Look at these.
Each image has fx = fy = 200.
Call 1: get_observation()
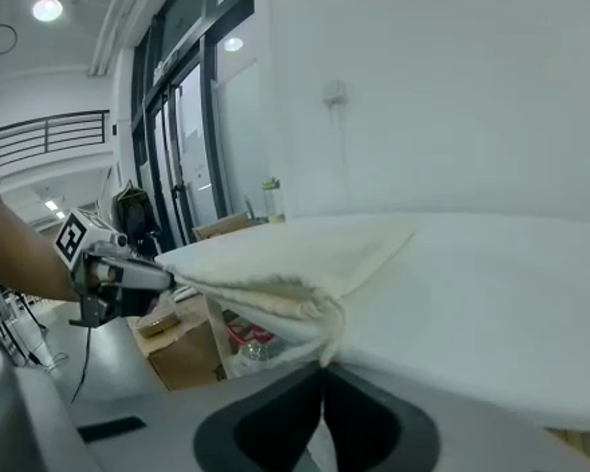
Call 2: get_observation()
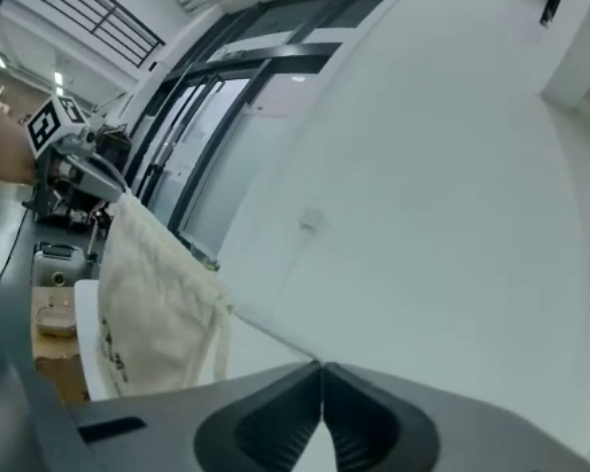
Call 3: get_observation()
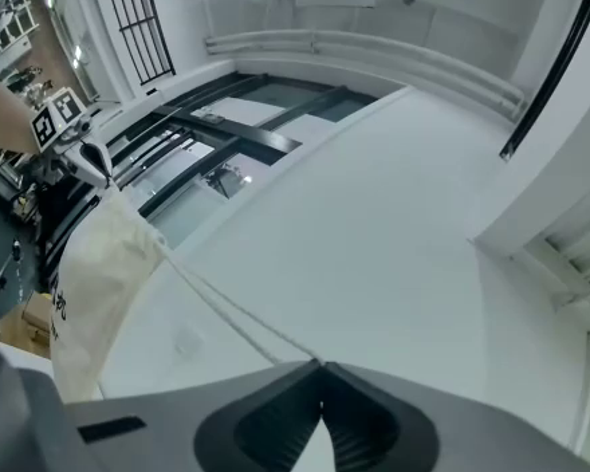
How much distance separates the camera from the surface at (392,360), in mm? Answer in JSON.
{"estimate_mm": 596}
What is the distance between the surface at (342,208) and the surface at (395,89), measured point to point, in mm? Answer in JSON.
{"estimate_mm": 2665}
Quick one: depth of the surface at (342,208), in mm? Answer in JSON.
{"estimate_mm": 1007}
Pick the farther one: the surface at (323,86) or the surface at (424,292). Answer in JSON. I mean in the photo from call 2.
{"estimate": "surface at (323,86)"}
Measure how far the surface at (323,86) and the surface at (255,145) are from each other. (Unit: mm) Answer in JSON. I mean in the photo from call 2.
{"estimate_mm": 792}
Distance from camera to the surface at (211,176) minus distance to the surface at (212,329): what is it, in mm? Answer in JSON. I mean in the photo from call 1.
{"estimate_mm": 1209}
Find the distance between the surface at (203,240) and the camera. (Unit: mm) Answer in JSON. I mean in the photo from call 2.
{"estimate_mm": 1668}
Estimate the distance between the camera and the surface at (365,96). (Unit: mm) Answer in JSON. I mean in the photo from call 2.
{"estimate_mm": 914}
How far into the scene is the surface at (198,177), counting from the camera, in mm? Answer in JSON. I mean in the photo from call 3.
{"estimate_mm": 1876}
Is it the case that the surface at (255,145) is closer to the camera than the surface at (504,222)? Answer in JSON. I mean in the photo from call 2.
{"estimate": false}
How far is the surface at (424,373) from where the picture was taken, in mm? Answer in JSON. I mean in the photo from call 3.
{"estimate_mm": 549}
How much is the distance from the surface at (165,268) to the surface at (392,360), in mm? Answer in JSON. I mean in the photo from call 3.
{"estimate_mm": 1048}
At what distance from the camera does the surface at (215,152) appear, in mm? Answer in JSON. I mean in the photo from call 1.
{"estimate_mm": 1825}
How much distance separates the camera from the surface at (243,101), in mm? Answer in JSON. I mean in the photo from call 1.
{"estimate_mm": 1546}
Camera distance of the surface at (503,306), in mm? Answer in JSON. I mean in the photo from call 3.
{"estimate_mm": 629}
